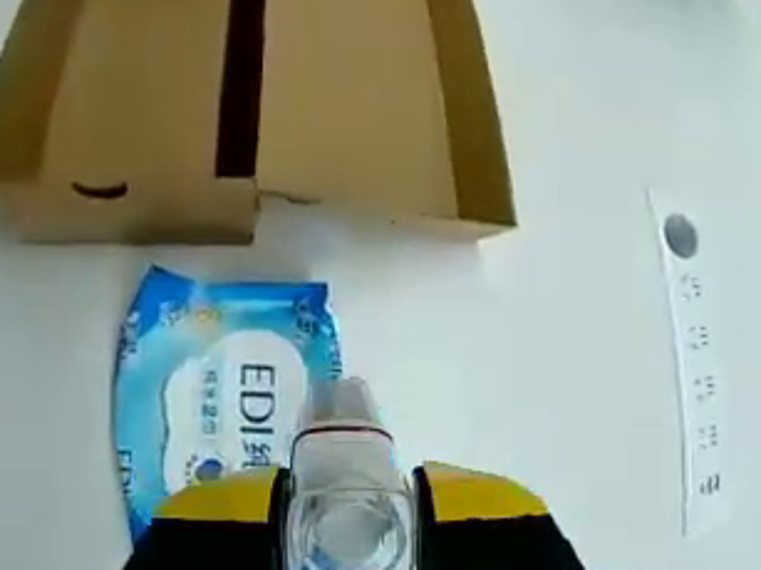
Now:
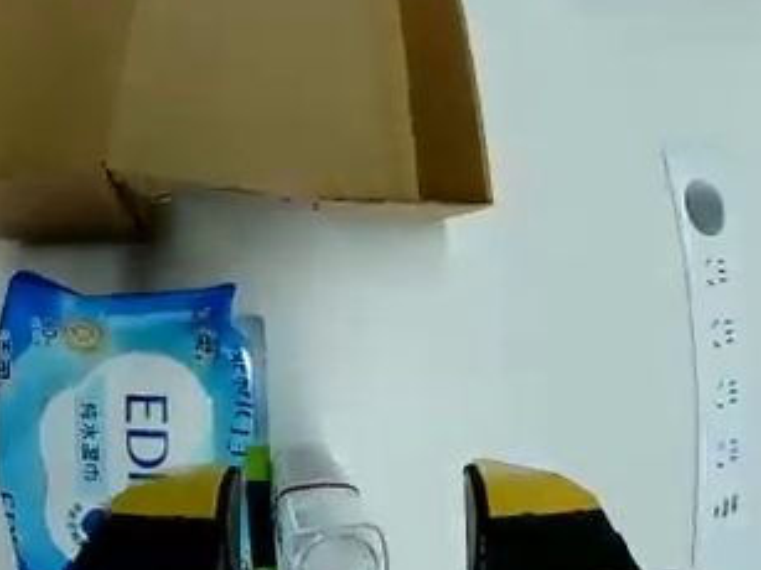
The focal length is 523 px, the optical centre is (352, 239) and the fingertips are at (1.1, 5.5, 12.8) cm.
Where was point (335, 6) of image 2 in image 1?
[394, 68]
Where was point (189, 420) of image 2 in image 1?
[291, 384]
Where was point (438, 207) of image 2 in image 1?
[474, 226]
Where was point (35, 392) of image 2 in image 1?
[161, 363]
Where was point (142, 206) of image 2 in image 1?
[253, 215]
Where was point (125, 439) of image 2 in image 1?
[239, 400]
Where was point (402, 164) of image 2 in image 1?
[445, 191]
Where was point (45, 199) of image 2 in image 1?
[167, 205]
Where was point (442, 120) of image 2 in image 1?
[475, 157]
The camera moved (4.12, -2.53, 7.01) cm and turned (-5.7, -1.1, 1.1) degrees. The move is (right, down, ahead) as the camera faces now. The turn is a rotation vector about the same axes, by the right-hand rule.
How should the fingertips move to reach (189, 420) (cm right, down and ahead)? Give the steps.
Same point in image 1: (291, 384)
Lens distortion: too large to triangulate
Depth by eye: about 19.6 cm
Right of the camera: about -6.6 cm
Down from the camera: about 7.3 cm
From the fingertips = (right, down, depth) - fingertips = (-6.6, 7.3, 19.6) - (1.1, 5.5, 12.8) = (-7.7, 1.8, 6.8) cm
Between the fingers? no
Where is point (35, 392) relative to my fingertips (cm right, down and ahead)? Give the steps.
Same point in image 1: (161, 363)
Lens distortion: too large to triangulate
Depth by eye: about 18.4 cm
Right of the camera: about -13.3 cm
Down from the camera: about 6.5 cm
From the fingertips = (right, down, depth) - fingertips = (-13.3, 6.5, 18.4) - (1.1, 5.5, 12.8) = (-14.4, 1.0, 5.6) cm
Between the fingers? no
